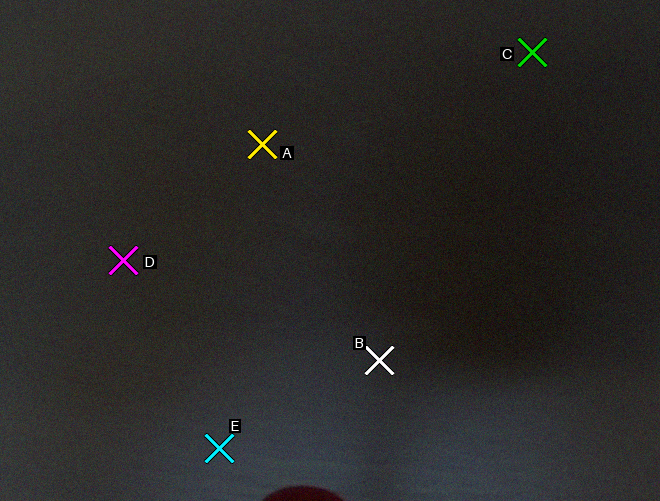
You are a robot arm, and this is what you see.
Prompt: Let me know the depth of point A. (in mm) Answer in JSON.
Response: {"answer_mm": 155}

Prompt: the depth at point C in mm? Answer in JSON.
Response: {"answer_mm": 137}

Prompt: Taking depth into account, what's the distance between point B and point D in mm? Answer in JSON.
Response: {"answer_mm": 85}

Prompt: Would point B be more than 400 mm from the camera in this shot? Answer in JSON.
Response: {"answer": false}

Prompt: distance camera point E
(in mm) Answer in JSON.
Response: {"answer_mm": 162}

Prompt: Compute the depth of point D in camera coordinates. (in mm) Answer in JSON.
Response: {"answer_mm": 168}

